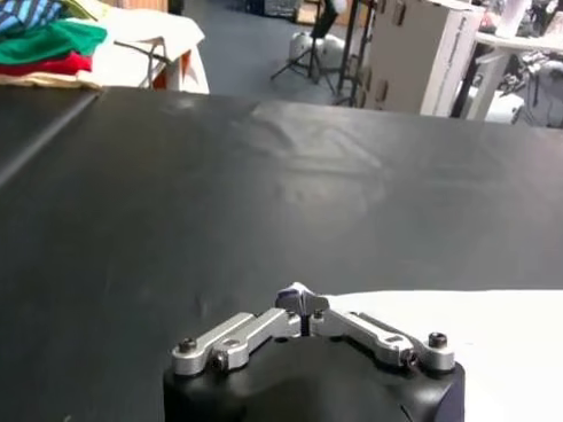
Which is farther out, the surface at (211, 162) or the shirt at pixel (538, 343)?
The surface at (211, 162)
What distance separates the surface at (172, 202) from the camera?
Approximately 33.3 cm
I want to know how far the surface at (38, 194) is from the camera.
Approximately 32.3 cm
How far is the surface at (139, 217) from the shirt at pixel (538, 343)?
Approximately 30.5 cm
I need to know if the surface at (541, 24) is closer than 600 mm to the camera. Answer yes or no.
No
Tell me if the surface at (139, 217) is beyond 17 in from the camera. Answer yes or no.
No
